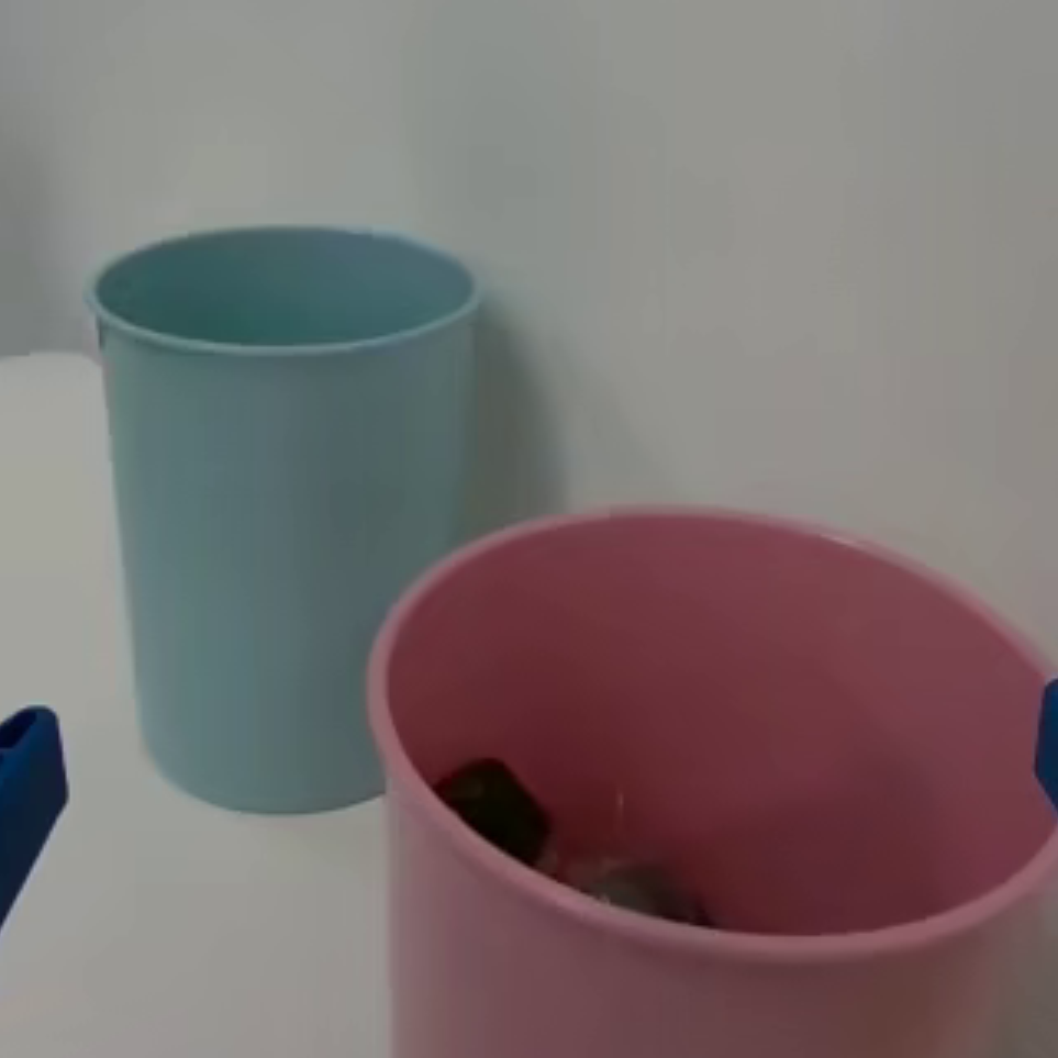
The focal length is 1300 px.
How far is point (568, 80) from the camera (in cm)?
53.6
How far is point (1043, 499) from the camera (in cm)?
40.5
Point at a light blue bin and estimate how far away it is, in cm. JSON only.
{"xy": [278, 446], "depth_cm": 49.5}
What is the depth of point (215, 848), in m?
0.543
